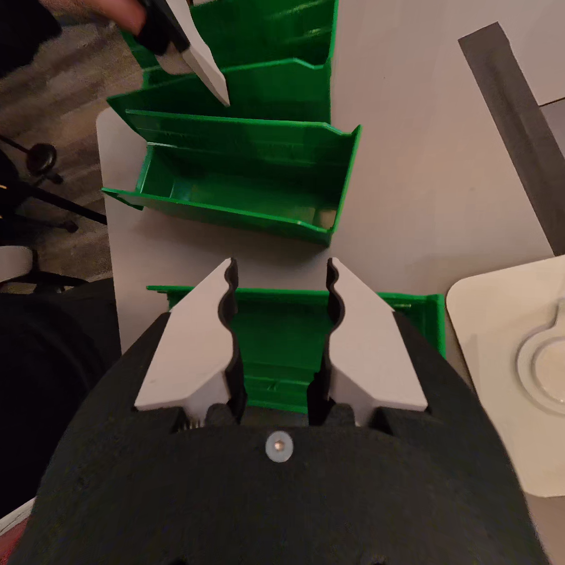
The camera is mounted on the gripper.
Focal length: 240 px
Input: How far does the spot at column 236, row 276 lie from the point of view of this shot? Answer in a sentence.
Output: From the viewpoint of this photo, the spot at column 236, row 276 is 13.4 cm away.
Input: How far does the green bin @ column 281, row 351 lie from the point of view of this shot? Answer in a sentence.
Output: The green bin @ column 281, row 351 is at a depth of 31.3 cm.
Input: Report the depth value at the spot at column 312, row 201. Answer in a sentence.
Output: The distance from the camera to the spot at column 312, row 201 comes out to 32.7 cm.
